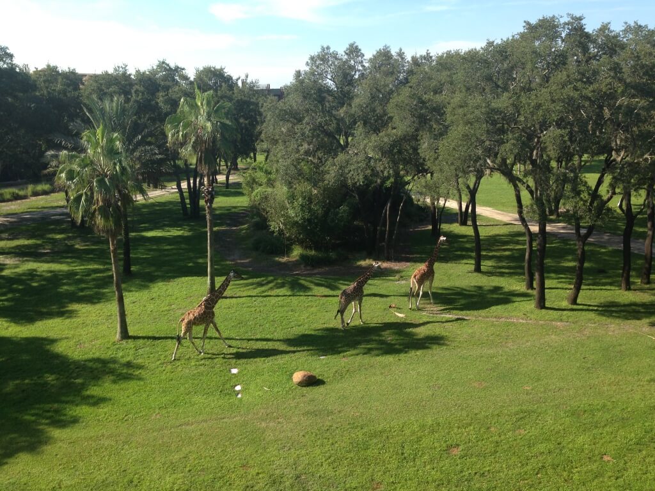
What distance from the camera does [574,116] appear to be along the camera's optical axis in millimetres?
19953

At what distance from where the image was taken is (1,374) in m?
18.3

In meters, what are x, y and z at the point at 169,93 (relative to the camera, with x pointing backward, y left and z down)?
(-45.59, 13.46, -12.97)

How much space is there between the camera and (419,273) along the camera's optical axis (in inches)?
955

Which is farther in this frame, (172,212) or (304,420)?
(172,212)

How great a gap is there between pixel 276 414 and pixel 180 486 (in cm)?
365

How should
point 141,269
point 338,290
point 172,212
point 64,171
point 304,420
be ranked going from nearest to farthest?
point 304,420 → point 64,171 → point 338,290 → point 141,269 → point 172,212

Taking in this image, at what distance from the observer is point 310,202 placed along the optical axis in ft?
112

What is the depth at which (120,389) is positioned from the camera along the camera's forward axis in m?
17.0

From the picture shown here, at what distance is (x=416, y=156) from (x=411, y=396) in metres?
17.0

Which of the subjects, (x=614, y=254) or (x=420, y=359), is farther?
(x=614, y=254)

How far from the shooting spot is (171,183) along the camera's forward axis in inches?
2965

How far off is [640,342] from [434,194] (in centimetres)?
1300

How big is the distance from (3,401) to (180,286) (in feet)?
42.0

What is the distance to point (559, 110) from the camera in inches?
770

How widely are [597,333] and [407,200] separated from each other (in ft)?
90.1

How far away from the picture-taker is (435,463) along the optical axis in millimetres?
12102

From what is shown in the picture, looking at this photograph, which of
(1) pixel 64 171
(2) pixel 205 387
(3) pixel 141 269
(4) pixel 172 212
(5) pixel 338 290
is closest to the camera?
(2) pixel 205 387

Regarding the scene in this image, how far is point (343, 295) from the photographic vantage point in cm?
2189

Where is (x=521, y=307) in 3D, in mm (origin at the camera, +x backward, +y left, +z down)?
(-23484, -8501, 2731)

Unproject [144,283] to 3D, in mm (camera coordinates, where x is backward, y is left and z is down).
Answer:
(-29438, 10059, 2089)

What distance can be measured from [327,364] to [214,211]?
3718cm

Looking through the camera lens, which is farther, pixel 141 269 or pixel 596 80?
pixel 141 269
